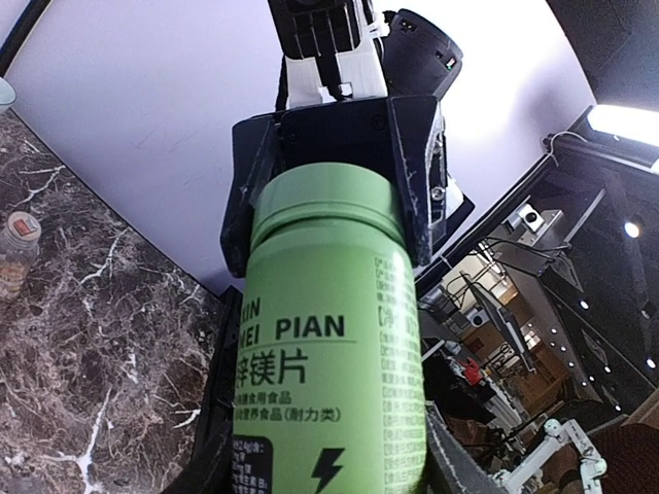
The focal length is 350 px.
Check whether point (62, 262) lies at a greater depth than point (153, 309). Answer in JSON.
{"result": false}
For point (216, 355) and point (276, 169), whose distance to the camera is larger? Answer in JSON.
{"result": "point (216, 355)"}
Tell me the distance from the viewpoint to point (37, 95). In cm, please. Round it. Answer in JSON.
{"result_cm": 52}
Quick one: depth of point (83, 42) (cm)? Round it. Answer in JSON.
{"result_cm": 50}
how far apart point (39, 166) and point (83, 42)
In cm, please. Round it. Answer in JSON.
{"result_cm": 27}
